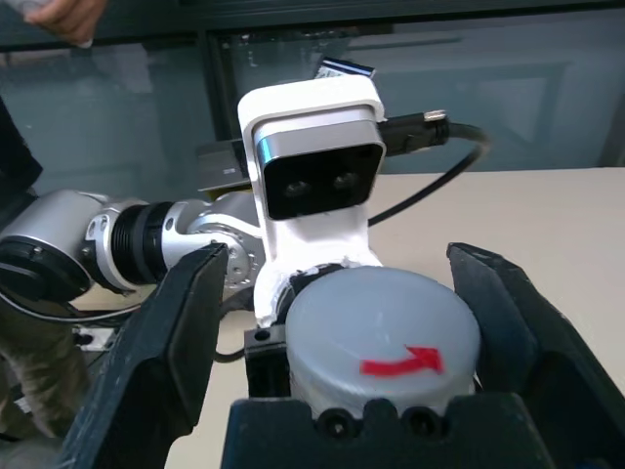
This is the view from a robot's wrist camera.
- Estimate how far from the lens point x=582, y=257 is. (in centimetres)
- 45.5 cm
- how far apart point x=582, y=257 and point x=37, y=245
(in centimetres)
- 54.9 cm
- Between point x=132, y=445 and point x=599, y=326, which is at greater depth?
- Point x=599, y=326
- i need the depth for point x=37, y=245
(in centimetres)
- 24.9 cm
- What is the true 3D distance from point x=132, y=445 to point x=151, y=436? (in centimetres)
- 0.7 cm
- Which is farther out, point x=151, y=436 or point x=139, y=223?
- Point x=139, y=223
